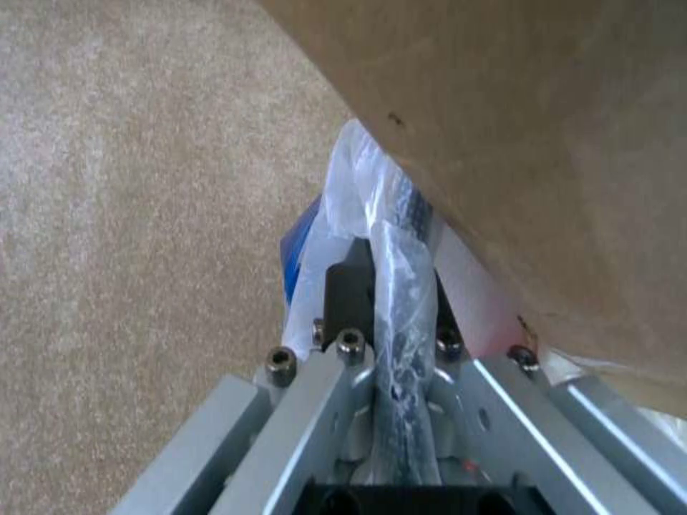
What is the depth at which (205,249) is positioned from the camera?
0.420 meters

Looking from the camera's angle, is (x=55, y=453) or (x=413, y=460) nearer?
(x=413, y=460)

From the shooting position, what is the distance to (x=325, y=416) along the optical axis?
7.7 centimetres

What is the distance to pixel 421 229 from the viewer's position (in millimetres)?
113

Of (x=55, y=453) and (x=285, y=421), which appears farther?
(x=55, y=453)

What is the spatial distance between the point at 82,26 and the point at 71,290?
0.961 ft

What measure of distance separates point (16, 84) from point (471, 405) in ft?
1.852

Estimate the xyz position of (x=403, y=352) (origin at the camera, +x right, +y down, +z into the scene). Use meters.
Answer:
(0.017, 0.020, 0.097)

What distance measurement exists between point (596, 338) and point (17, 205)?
0.505 meters

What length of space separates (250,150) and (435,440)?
1.477 ft

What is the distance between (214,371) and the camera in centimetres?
37.7

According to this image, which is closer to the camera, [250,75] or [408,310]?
[408,310]

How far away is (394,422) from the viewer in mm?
95

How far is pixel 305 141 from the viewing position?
0.529m

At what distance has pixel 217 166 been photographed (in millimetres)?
462

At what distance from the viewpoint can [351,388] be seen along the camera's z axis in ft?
0.298

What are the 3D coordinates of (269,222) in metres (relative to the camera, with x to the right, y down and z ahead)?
(-0.095, -0.036, 0.461)
